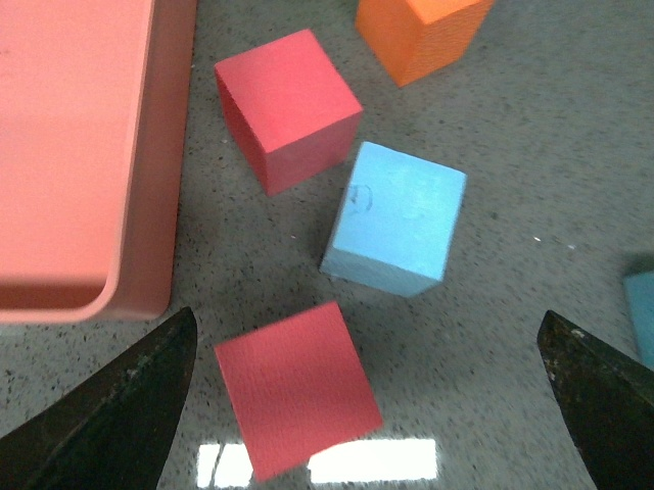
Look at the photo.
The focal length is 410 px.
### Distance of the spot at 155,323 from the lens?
231 millimeters or so.

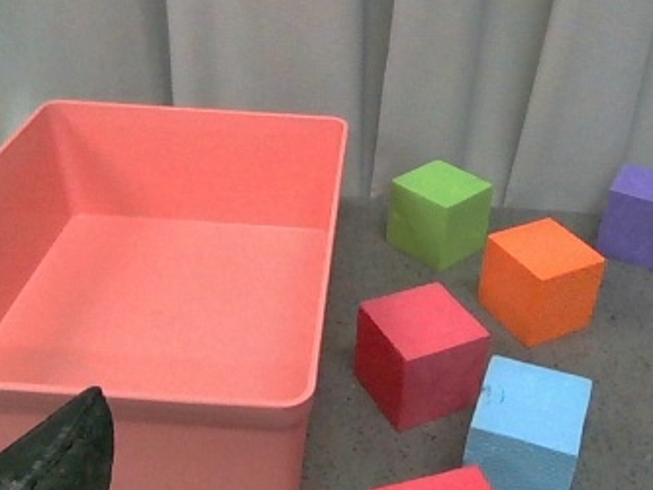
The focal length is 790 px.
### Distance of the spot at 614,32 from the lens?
627 millimeters or so.

